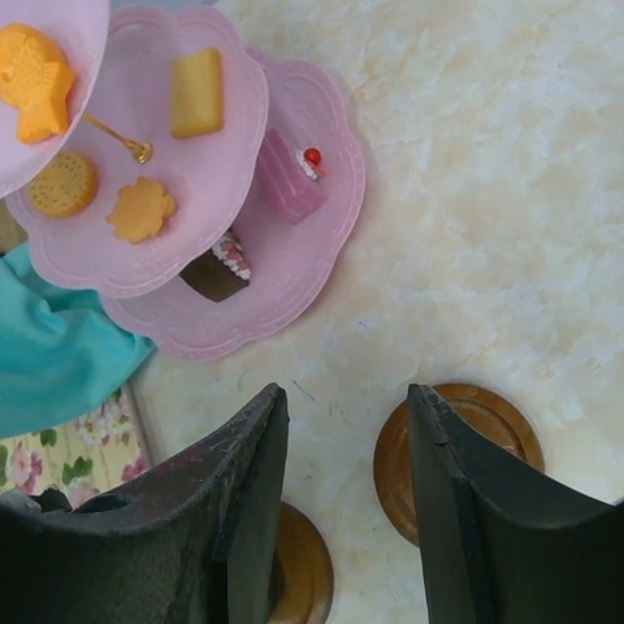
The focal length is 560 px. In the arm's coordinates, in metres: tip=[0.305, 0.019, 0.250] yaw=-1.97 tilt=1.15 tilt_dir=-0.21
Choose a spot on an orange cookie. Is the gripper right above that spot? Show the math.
Orange cookie: pixel (143, 204)
Spot straight below the gripper: (500, 429)
Offset right in the image ≈ -0.190 m
Offset up in the image ≈ 0.135 m
Image right, in the arm's axes = (cos(yaw), sin(yaw)) = (cos(-1.97), sin(-1.97)) = (-0.389, -0.921)
Image up, in the arm's axes = (-sin(yaw), cos(yaw)) = (0.921, -0.389)
Move = offset right × image right + offset up × image up = -0.190 × (-0.389, -0.921) + 0.135 × (0.921, -0.389) = (0.198, 0.122) m
Goal = tip + move = (0.305, 0.019) + (0.198, 0.122) = (0.503, 0.141) m
Length of the move = √(0.198² + 0.122²) = 0.233 m
Lined up (within 0.02 m)? 0.233 ≥ 0.02, so no
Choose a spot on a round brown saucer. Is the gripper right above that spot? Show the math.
Round brown saucer: pixel (488, 412)
Spot straight below the gripper: (500, 429)
Offset right in the image ≈ -0.006 m
Offset up in the image ≈ 0.011 m
Image right, in the arm's axes = (cos(yaw), sin(yaw)) = (cos(-1.97), sin(-1.97)) = (-0.389, -0.921)
Image up, in the arm's axes = (-sin(yaw), cos(yaw)) = (0.921, -0.389)
Move = offset right × image right + offset up × image up = -0.006 × (-0.389, -0.921) + 0.011 × (0.921, -0.389) = (0.012, 0.001) m
Goal = tip + move = (0.305, 0.019) + (0.012, 0.001) = (0.317, 0.020) m
Length of the move = √(0.012² + 0.001²) = 0.012 m
Lined up (within 0.02 m)? 0.012 < 0.02, so yes
